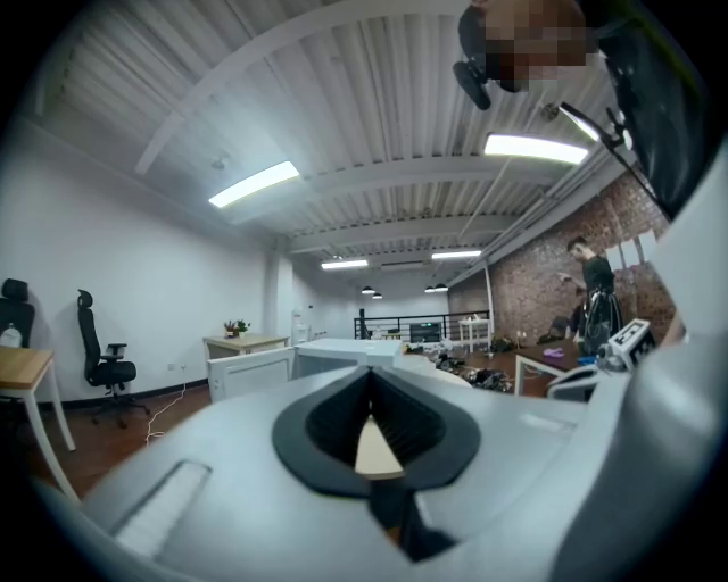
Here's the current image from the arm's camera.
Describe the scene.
A wide fisheye view shows a loft-like room with white walls, a brick wall on the right and a corrugated ceiling with bright light panels. There are tables and black office chairs, and clutter lies on the floor further back. One person stands near the brick wall, and another, with a blurred face, leans in at the top.
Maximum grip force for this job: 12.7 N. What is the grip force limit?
12.7 N
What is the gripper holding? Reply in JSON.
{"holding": null}
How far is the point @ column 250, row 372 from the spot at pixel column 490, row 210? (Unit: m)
Estimated: 3.92m.
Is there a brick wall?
Yes, there is a brick wall on the right.
